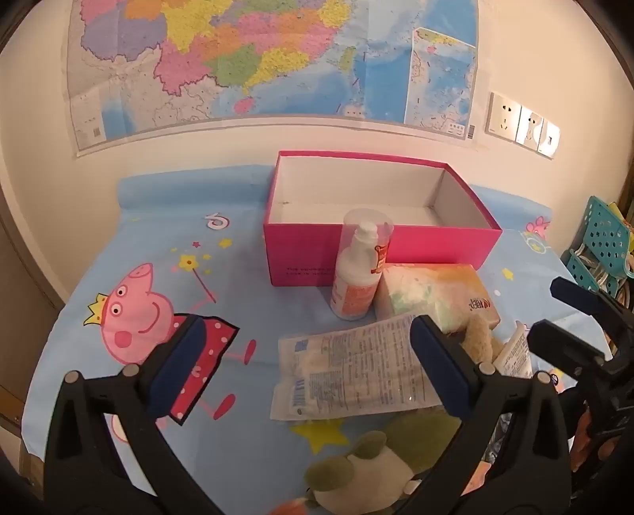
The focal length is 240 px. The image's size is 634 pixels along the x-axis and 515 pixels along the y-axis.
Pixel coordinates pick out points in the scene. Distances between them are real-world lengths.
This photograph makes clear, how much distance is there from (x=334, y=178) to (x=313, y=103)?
13.1cm

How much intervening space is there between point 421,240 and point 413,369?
0.134 meters

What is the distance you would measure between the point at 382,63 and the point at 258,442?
0.499 m

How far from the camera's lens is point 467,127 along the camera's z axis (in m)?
0.339

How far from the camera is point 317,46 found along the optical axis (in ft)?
0.904

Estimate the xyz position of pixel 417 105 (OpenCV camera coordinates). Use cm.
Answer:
(18.4, -24.4, 33.0)

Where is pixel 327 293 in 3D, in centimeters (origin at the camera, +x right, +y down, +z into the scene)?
(2.3, 5.1, 28.3)

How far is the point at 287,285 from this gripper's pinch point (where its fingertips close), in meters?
0.161

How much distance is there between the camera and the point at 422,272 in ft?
0.785

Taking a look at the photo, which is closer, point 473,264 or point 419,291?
point 419,291

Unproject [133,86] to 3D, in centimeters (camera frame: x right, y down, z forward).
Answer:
(-33.6, -31.7, 29.7)

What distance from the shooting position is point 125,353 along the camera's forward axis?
0.204 meters

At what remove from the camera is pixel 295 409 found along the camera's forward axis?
0.174m

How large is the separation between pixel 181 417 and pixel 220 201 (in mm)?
362

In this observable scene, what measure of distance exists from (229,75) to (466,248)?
0.430m

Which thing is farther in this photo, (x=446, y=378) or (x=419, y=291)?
(x=419, y=291)

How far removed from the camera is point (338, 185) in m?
0.382

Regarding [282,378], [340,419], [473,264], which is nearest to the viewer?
[340,419]

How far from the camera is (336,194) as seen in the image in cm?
39.5

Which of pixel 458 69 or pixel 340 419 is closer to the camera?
pixel 340 419

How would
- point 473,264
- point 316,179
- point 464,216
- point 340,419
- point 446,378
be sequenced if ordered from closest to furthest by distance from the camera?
point 446,378 < point 340,419 < point 473,264 < point 464,216 < point 316,179

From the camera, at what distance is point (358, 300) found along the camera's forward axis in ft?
0.758

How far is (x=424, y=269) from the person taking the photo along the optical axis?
242 millimetres

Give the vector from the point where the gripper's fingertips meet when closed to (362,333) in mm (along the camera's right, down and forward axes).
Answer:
(46, 36, 65)

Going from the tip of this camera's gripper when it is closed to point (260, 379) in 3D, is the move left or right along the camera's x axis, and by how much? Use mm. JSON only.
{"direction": "left", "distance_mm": 44}

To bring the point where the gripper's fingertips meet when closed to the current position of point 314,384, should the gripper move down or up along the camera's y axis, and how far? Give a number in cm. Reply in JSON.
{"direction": "down", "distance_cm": 7.9}

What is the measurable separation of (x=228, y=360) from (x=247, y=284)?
104 mm
